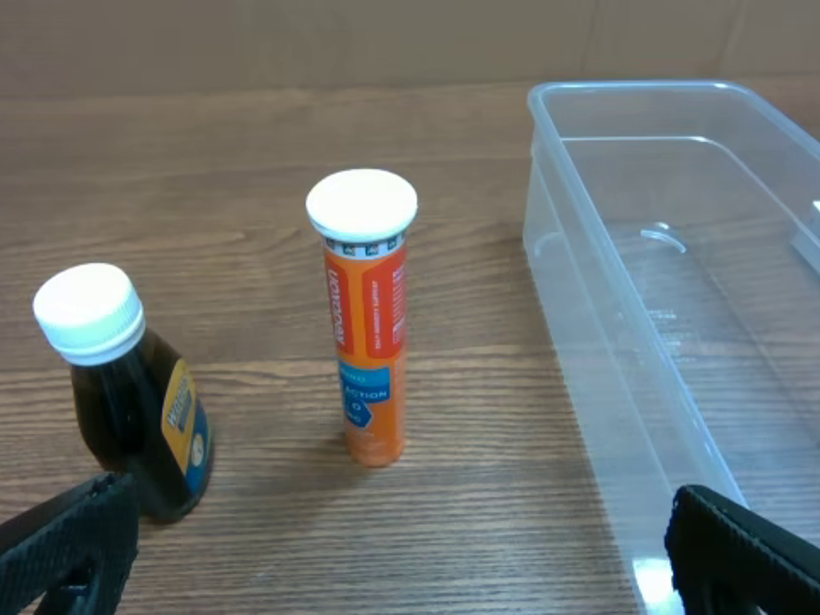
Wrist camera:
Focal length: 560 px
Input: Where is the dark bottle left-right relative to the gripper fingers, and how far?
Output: Best guess: 9.1 cm to the left.
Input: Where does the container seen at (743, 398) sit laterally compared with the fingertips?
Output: Close to 17.5 cm to the right.
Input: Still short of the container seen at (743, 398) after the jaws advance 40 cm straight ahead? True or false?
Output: False
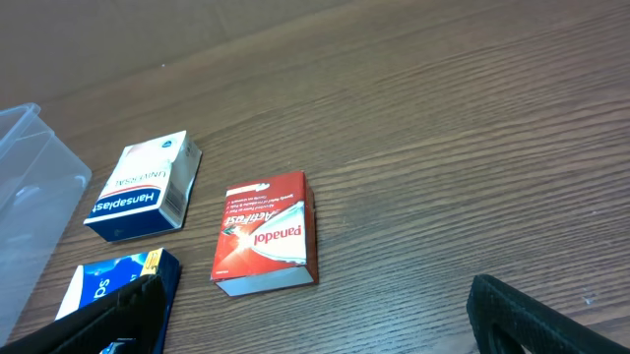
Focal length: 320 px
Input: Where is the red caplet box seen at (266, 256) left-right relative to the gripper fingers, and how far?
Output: Best guess: 3.2 cm to the left.
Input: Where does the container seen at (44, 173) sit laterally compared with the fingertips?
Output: Close to 27.9 cm to the left.
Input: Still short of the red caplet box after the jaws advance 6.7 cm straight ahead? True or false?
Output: True
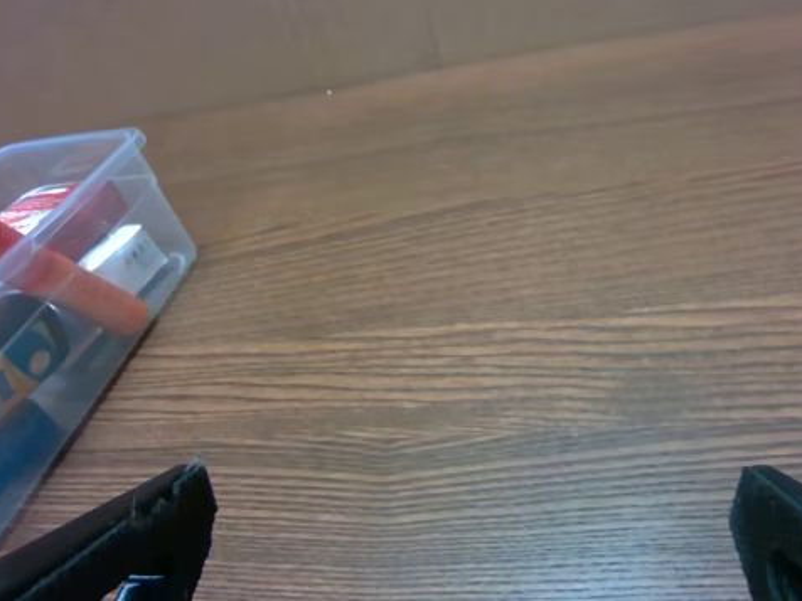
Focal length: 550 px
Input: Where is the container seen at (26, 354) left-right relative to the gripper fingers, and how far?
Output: Best guess: 23.2 cm to the left.
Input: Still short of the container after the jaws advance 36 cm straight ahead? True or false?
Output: False
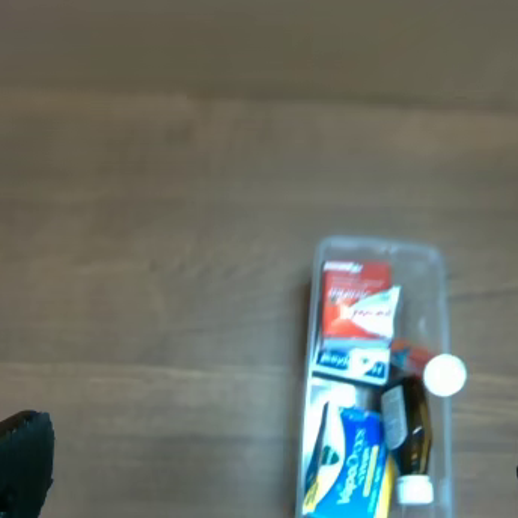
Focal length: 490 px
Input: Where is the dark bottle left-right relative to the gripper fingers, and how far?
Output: Best guess: 11.3 cm to the right.
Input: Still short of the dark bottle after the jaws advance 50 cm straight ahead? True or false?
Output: False
